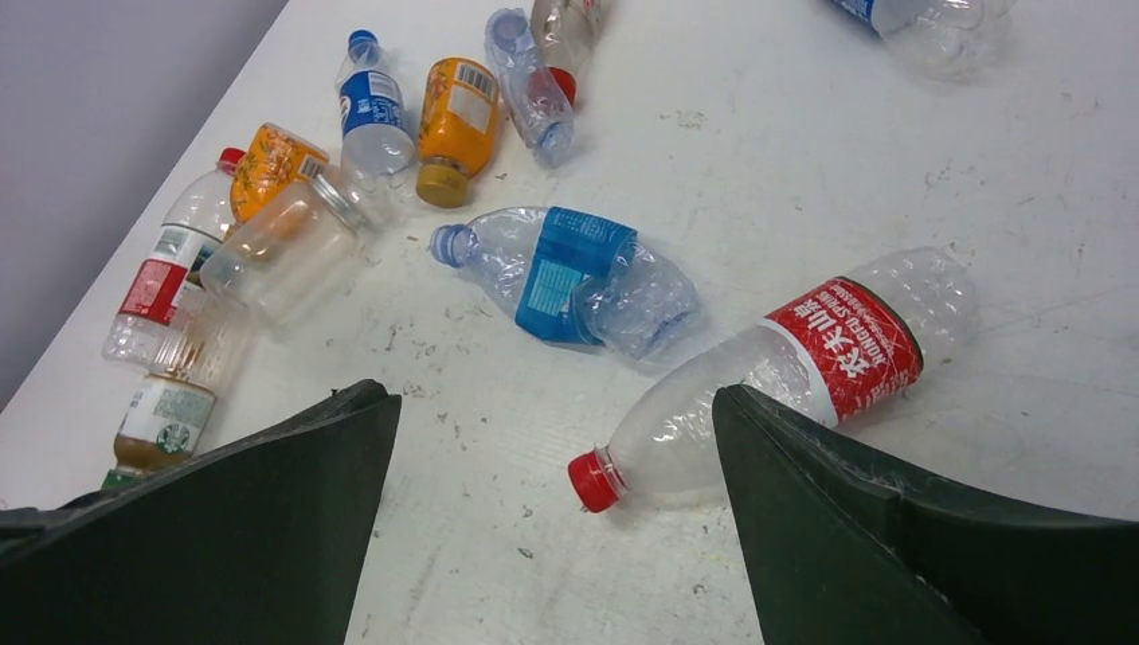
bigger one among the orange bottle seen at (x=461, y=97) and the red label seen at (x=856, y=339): The orange bottle.
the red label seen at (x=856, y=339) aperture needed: 0.045 m.
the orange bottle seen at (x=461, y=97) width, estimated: 0.060 m.
